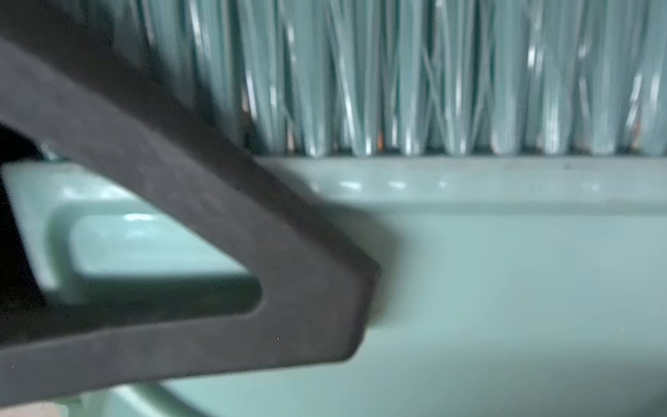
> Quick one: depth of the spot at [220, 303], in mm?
79mm
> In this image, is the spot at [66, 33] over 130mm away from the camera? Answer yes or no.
No
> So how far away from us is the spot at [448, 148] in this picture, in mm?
72mm
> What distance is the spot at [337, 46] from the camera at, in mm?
70mm
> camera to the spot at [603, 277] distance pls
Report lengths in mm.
71mm
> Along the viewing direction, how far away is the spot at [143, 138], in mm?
67mm
